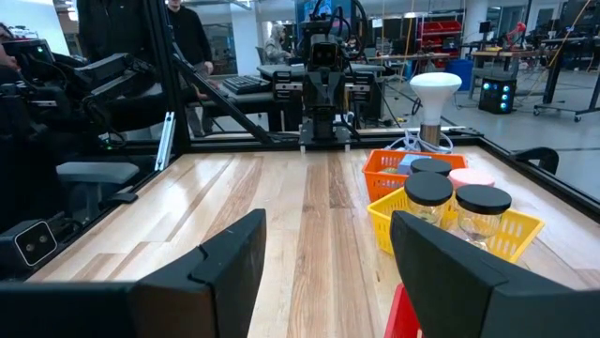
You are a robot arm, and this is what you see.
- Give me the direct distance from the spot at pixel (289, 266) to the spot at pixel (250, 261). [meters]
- 0.292 m
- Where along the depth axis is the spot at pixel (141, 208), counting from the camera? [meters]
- 0.510 m
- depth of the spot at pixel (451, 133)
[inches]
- 29.7 in
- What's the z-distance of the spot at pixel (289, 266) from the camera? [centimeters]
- 36.2 cm
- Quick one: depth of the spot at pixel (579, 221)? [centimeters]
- 41.6 cm
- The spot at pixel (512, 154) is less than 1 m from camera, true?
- Yes
